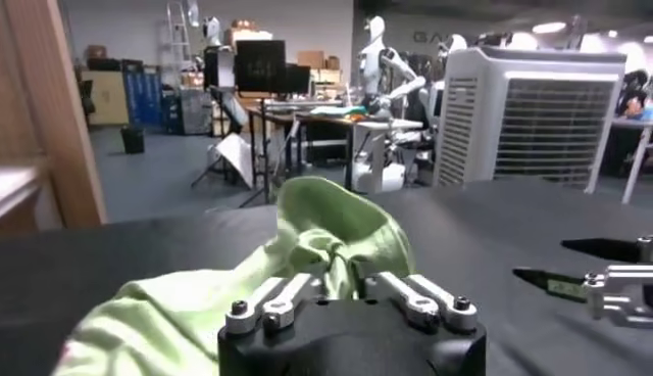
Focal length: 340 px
Query: How far is the point at (x=218, y=220) away from the point at (x=464, y=173)?
A: 2.4 metres B: 1.2 metres
Result: B
Query: Work out how far the point at (x=254, y=33) is from the camera's viewpoint.
A: 6.6 metres B: 1.6 metres C: 3.3 metres
Result: A
Query: Which is at a greater distance from the camera, the point at (x=119, y=47) or the point at (x=580, y=279)?
A: the point at (x=119, y=47) B: the point at (x=580, y=279)
Result: A
Query: how far away is the point at (x=396, y=98) from the camera in this shot
A: 2.7 metres B: 1.6 metres
Result: A
Query: Is the point at (x=218, y=220) less than 0.3 metres out from the lens?
A: No B: Yes
Result: A
Query: Quick one: depth of the point at (x=464, y=173)?
A: 0.5 metres B: 1.4 metres C: 1.0 metres D: 0.7 metres
Result: B
Query: Does the gap between the lens and the point at (x=216, y=170) exceed 9 metres?
A: Yes B: No
Result: B
